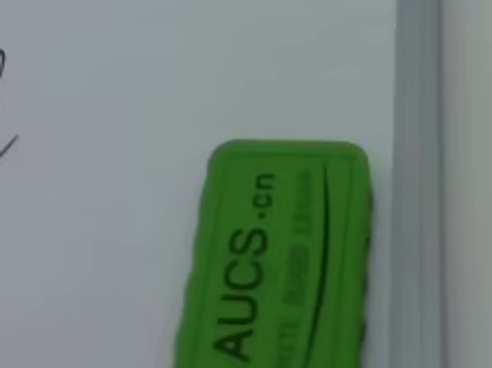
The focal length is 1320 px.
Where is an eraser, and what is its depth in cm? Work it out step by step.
Pixel: (273, 295)
Edge pixels: (186, 287), (364, 300)
Apparent size = √((364 - 186)² + (300 - 287)²) = 178 px
Actual size ≈ 5.8 cm
Depth = focal length · actual size / apparent size = 1320 · 5.8 / 178 = 43.0 cm
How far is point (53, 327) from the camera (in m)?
0.454
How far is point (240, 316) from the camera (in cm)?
42.8
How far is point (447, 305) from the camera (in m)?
0.459
